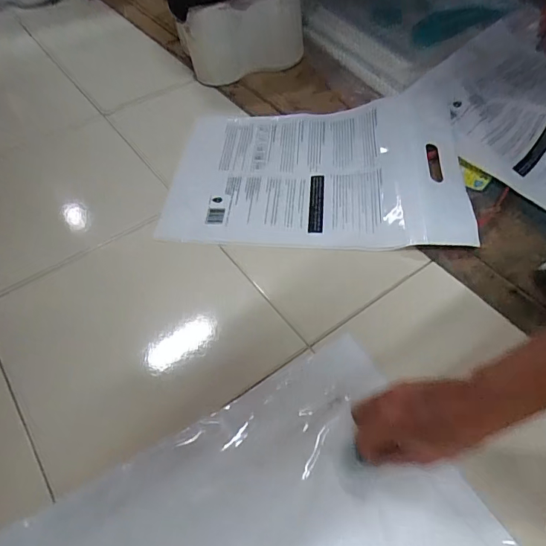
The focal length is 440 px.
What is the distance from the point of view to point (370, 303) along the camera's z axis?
543 millimetres

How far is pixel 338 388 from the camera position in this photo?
48.1 centimetres

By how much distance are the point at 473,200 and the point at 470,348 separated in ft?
0.82

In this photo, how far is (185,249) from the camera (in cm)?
62.5

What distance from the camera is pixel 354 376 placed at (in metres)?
0.48

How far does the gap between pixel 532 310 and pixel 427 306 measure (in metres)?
0.12

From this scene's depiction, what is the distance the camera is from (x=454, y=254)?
1.910 feet

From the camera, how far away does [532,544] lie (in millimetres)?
392

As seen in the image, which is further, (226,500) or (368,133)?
(368,133)

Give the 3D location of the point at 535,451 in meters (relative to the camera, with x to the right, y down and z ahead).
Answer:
(0.261, 0.177, 0.438)

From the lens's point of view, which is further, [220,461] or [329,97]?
[329,97]

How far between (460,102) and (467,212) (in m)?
0.24

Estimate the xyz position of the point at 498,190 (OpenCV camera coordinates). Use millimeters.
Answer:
(332, -121, 647)

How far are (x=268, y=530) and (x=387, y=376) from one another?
7.65 inches

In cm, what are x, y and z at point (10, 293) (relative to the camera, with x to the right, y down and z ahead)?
(-36.4, 2.8, 61.0)

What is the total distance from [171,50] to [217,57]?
0.511 ft

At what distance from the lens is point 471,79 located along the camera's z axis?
75.1 centimetres

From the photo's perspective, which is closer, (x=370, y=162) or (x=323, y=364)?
(x=323, y=364)

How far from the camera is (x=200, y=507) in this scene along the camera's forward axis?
0.41m

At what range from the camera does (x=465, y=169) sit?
0.67 metres

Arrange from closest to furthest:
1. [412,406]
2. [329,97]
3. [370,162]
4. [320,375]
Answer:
1. [412,406]
2. [320,375]
3. [370,162]
4. [329,97]

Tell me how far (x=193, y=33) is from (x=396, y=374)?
76.2 cm

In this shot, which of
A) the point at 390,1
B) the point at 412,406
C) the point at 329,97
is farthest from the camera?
the point at 390,1
